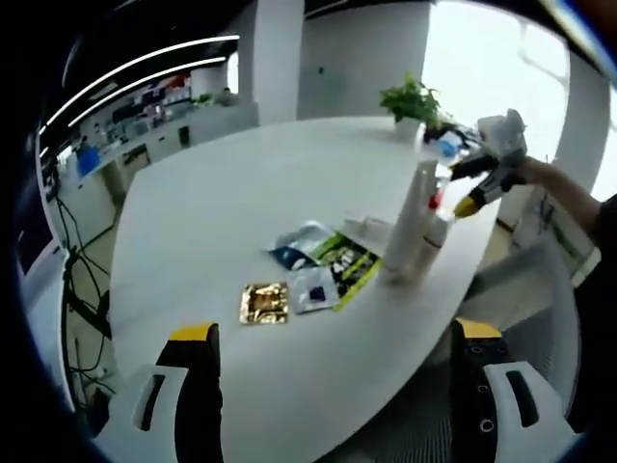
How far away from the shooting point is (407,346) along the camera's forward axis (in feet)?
0.711

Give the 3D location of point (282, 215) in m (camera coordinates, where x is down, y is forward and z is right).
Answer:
(-0.043, 0.392, -0.089)

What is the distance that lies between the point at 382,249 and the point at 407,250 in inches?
3.82

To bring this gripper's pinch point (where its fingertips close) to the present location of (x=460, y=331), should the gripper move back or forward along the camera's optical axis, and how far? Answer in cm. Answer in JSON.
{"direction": "back", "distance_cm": 3.9}

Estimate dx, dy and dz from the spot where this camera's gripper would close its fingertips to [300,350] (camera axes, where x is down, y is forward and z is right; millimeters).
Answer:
(81, 87, -30)

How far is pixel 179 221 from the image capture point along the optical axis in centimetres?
36.6

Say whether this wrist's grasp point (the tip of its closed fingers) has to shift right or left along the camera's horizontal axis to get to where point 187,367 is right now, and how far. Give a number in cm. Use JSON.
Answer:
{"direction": "left", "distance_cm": 5.6}

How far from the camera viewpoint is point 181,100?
3.129 m

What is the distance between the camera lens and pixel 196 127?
0.871 meters

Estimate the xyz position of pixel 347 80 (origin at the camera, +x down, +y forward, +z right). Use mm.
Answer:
(-2179, 2223, 266)

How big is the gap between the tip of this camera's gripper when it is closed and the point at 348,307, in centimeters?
14.4

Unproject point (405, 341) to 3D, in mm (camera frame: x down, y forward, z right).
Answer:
(132, 222, 97)

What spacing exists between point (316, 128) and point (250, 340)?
3.290 feet

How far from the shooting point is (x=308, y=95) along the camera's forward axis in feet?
8.757

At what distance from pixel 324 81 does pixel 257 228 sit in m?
3.069

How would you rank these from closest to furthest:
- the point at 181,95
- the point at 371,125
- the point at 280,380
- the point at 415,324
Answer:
the point at 280,380, the point at 415,324, the point at 371,125, the point at 181,95

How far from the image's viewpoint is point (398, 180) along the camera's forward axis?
542 mm

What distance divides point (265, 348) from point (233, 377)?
0.056m

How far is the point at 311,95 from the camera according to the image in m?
2.647

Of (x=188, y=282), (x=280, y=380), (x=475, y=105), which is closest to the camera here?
(x=280, y=380)

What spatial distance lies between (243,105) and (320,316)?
4.043 ft

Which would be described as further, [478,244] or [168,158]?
[168,158]

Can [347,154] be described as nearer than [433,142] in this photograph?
Yes

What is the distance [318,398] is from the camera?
0.170 meters

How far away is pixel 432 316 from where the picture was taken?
0.247 metres

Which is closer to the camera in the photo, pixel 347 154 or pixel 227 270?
pixel 227 270

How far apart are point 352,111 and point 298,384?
3060mm
